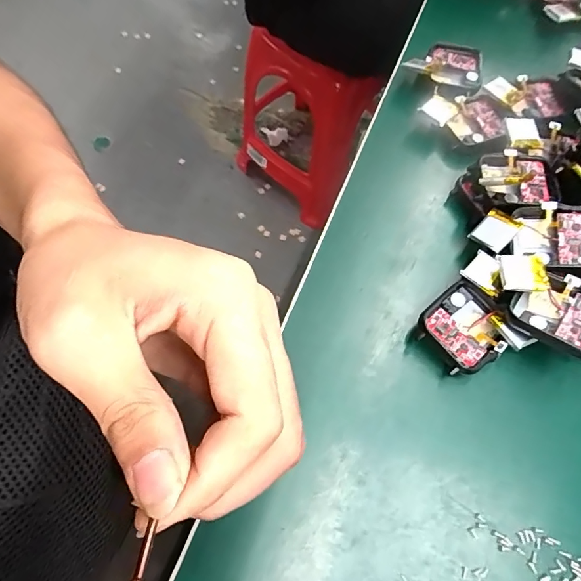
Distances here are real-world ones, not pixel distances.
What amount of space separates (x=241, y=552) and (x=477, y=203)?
8.41 inches

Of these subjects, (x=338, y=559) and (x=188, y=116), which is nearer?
(x=338, y=559)

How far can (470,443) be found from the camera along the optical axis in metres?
0.20

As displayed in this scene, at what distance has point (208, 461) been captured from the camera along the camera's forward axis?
0.11 m

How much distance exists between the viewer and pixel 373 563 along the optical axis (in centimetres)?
17.5

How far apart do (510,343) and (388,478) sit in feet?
0.28

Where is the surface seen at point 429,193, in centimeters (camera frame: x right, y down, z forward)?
(8.4, -5.8, 26.0)

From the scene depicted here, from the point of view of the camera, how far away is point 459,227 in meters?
0.25

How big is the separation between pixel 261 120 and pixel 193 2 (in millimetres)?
537

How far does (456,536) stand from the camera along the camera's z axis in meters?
0.18

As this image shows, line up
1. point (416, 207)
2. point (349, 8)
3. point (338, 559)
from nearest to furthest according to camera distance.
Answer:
point (338, 559), point (416, 207), point (349, 8)

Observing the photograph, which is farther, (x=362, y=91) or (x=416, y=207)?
(x=362, y=91)

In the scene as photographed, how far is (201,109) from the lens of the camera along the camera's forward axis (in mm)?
1234

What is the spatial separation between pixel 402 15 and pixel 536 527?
650 millimetres

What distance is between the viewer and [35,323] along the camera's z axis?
118 millimetres

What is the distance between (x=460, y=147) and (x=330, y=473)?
0.21 metres

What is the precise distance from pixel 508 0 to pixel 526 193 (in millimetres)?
223

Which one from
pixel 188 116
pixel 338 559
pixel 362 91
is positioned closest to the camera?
pixel 338 559

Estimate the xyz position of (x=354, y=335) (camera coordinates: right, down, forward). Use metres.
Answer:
(0.033, 0.023, 0.220)

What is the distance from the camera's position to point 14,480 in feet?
0.76

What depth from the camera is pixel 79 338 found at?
120mm

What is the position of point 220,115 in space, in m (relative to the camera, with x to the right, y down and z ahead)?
(-0.199, -0.499, 1.233)

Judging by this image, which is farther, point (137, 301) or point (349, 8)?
point (349, 8)
